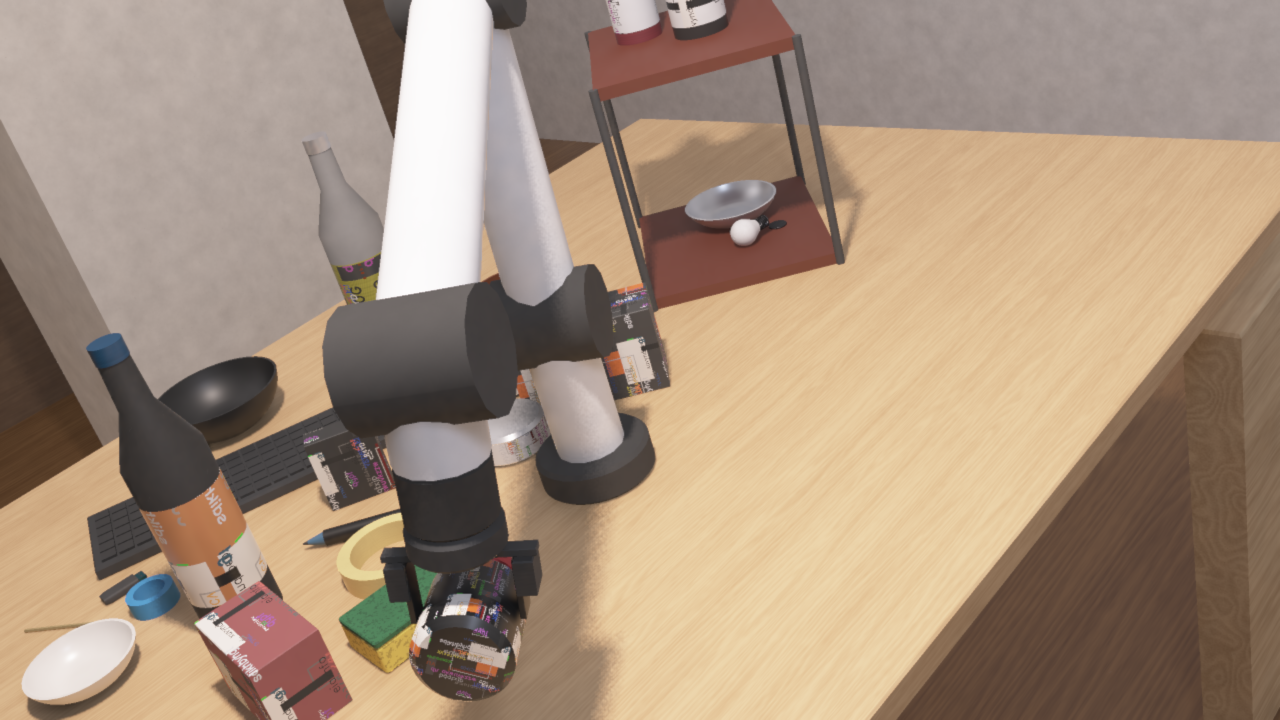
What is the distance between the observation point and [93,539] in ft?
4.49

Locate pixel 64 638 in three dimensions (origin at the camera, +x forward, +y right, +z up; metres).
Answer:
(1.190, -0.545, -0.264)

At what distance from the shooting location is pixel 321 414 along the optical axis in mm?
1485

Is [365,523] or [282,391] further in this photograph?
[282,391]

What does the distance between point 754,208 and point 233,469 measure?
744mm

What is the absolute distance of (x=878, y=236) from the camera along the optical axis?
1561mm

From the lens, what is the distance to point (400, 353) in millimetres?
769

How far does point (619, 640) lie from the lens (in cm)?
102.8

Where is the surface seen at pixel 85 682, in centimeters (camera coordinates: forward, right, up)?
(115.8, -51.1, -29.7)

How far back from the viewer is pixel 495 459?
4.274ft

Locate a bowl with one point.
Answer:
(224, 395)

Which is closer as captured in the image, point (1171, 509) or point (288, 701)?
point (288, 701)

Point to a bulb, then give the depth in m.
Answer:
[748, 230], 1.579 m

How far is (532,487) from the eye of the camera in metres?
1.26

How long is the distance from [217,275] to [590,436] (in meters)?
1.81

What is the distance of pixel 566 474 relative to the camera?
3.938ft

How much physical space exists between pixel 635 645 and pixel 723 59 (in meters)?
0.69

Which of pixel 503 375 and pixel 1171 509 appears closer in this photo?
pixel 503 375

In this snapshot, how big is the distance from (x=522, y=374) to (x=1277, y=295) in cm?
97.3
